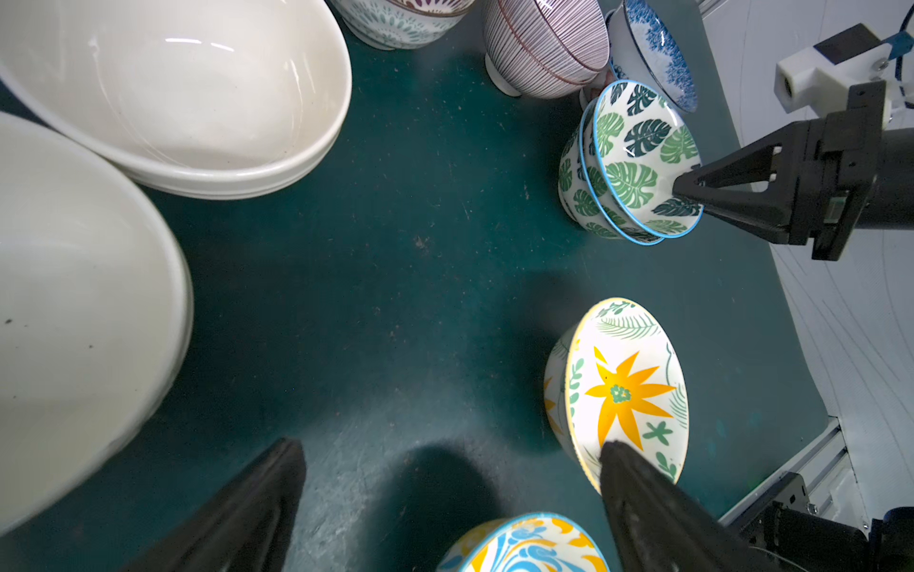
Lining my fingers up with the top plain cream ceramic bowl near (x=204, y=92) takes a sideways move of 0.13 m to the left.
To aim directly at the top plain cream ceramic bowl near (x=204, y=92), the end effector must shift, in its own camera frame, up.
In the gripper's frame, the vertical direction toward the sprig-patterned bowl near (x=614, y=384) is down.
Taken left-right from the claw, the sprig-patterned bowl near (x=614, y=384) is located 0.13 m to the right.
